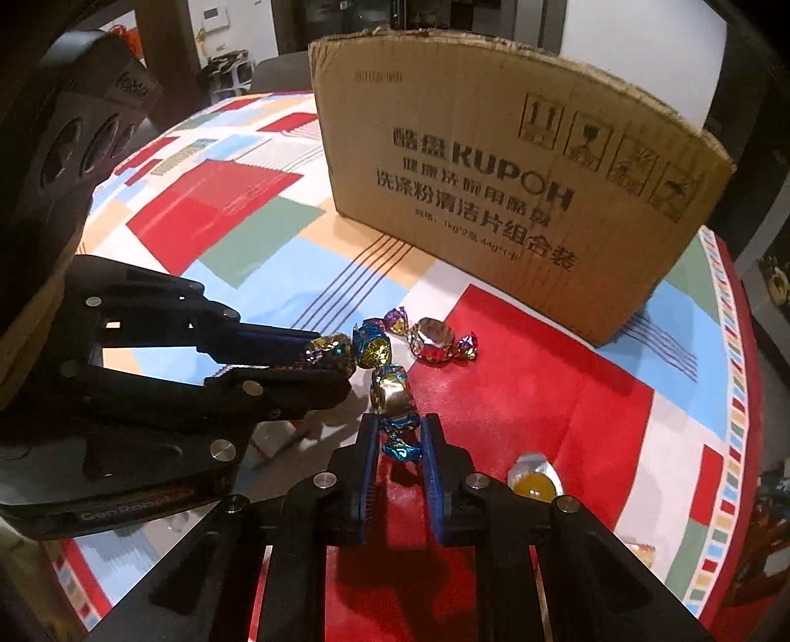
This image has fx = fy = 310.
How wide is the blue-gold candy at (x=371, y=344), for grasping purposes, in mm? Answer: roughly 16 mm
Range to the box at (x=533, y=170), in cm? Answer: roughly 11.5 cm
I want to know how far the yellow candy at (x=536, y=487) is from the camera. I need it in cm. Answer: roughly 12.4 cm
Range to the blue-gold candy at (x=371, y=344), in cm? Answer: roughly 13.0 cm
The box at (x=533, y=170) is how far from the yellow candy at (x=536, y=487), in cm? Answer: roughly 14.9 cm
